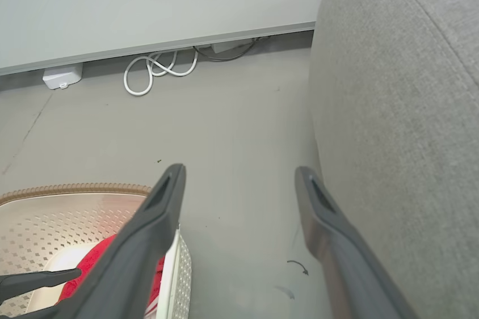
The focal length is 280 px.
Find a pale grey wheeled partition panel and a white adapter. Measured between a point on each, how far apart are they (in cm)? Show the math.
Pale grey wheeled partition panel: pixel (108, 3), depth ≈ 58.5 cm
White adapter: pixel (62, 77), depth ≈ 73.2 cm
Gap in the image plane ≈ 22.8 cm
Depth gap = 73.2 - 58.5 = 14.7 cm
Total distance = sqrt(gap in the image plane^2 + depth gap^2) = sqrt(22.8^2 + 14.7^2) = 27.1 cm
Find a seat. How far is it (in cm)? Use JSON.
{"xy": [448, 99], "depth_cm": 14.0}
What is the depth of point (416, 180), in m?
0.15
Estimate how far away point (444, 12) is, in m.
0.16
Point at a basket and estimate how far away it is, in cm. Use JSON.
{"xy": [63, 189], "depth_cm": 34.6}
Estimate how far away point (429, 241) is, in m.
0.13
